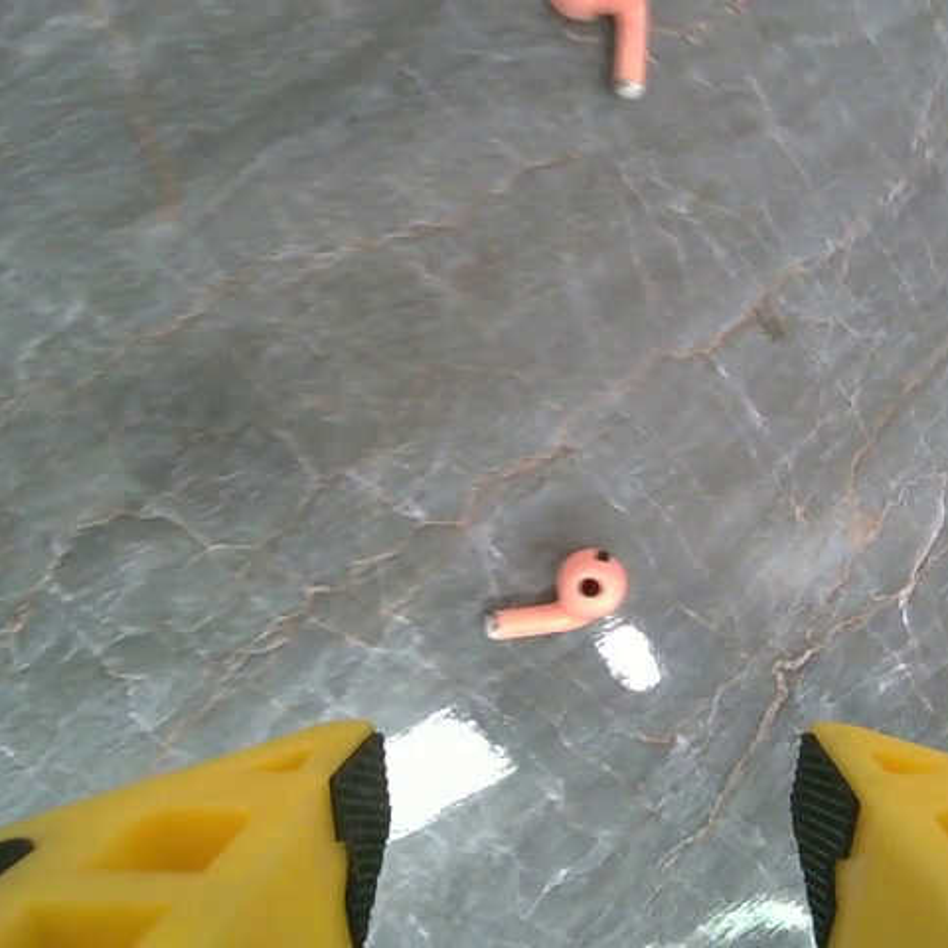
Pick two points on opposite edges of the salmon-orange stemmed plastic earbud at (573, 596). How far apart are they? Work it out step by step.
True size ~ 2.7 cm
Edge pixels: (520, 636), (618, 563)
Size in the image = sqrt((618 - 520)**2 + (636 - 563)**2) = 122 px
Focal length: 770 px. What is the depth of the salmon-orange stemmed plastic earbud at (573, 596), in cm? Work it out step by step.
Distance = focal length * true size / size in the image = 770 * 2.7 / 122 = 17.0 cm
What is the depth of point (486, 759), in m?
0.173
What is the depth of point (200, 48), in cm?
13.9
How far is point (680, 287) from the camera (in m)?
0.186
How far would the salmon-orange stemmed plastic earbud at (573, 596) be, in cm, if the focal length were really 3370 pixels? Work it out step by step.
Distance = focal length * true size / size in the image = 3370 * 2.7 / 122 = 74.6 cm
